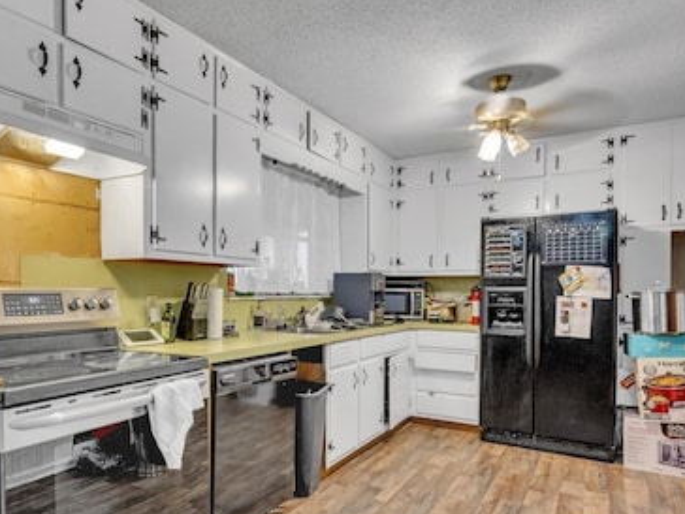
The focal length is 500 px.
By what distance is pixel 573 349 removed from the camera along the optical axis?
3.86 m

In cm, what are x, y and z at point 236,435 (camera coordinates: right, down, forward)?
(-50, 84, 228)

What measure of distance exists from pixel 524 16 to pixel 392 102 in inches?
49.4

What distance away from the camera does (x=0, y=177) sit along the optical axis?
2.03m

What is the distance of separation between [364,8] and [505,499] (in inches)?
110

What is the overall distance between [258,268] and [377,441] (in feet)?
5.52

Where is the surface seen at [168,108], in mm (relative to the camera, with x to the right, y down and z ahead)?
(-878, -737, 2535)

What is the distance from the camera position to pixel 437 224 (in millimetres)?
4977

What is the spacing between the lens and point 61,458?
1.50 metres

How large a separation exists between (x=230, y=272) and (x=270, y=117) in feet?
3.43

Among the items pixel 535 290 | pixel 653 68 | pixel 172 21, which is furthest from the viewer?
pixel 535 290

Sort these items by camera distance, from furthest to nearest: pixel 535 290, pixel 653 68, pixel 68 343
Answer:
pixel 535 290 > pixel 653 68 > pixel 68 343

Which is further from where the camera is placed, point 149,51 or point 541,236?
point 541,236

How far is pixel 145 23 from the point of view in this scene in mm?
2427

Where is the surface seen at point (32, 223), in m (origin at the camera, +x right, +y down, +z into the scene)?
(-1.36, -0.14, 2.15)

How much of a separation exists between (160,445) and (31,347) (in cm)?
76

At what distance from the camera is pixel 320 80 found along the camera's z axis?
132 inches

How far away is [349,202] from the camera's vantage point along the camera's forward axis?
475 cm

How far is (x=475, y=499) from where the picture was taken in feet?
9.62

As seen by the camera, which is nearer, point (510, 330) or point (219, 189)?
point (219, 189)

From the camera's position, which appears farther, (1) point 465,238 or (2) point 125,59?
(1) point 465,238

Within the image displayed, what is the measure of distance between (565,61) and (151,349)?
2.81 meters

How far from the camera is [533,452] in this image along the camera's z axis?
3.88m
